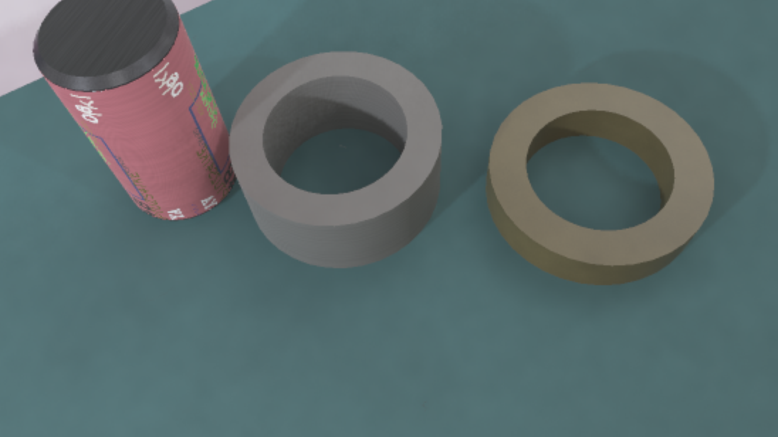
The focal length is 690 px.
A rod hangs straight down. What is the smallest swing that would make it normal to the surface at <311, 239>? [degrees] ~90 degrees.
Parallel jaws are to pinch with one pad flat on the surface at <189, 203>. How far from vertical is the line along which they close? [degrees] ~90 degrees.
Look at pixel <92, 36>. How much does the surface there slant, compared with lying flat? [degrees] ~0 degrees.
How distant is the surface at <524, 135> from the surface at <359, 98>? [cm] ~9.4 cm.
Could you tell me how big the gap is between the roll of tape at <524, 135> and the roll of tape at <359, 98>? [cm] ~2.6 cm.
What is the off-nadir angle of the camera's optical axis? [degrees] ~29 degrees.
